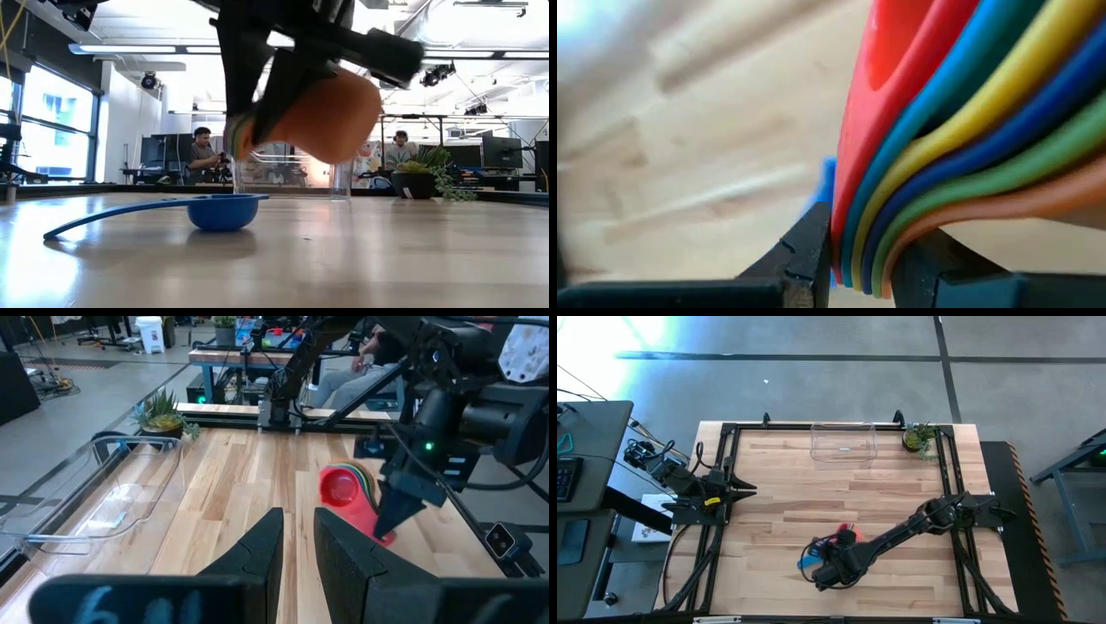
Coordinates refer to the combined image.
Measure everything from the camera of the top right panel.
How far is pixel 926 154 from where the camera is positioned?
0.063 m

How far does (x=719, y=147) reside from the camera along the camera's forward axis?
227mm

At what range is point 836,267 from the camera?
0.302 ft

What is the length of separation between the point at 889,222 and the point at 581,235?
378 mm

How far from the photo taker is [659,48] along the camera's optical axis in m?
0.249

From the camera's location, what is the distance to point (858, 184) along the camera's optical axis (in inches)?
3.05

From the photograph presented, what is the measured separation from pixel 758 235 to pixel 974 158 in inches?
7.29

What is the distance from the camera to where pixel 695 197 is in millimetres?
242

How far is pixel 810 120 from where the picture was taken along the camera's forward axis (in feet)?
0.630

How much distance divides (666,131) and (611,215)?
0.392 feet

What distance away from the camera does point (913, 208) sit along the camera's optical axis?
72mm

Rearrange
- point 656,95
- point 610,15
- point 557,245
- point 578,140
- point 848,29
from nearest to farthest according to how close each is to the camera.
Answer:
1. point 848,29
2. point 656,95
3. point 610,15
4. point 578,140
5. point 557,245

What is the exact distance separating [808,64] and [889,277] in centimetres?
13.8

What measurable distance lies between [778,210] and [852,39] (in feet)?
0.375

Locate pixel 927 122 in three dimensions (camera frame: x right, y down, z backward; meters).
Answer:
(0.019, -0.006, -0.063)

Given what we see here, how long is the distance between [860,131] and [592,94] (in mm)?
326

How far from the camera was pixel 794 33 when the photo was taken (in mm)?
192

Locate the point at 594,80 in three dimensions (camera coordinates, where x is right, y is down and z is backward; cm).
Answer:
(-22.3, -6.9, -29.3)

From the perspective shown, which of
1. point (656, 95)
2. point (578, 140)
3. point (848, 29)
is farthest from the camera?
point (578, 140)

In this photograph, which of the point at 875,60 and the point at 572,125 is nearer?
the point at 875,60

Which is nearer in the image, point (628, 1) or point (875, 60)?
point (875, 60)

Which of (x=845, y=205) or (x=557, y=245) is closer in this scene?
(x=845, y=205)

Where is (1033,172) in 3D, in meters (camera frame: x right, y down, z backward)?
(0.033, 0.003, -0.052)
